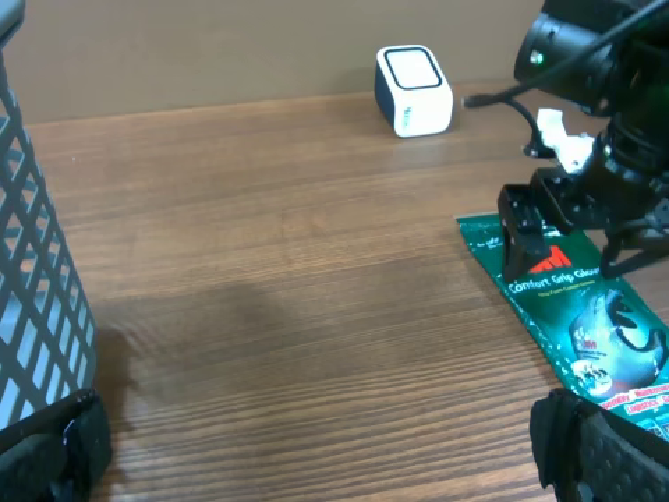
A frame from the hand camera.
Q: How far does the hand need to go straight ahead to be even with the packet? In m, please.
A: about 0.231 meters
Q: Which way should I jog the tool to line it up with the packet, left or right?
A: right
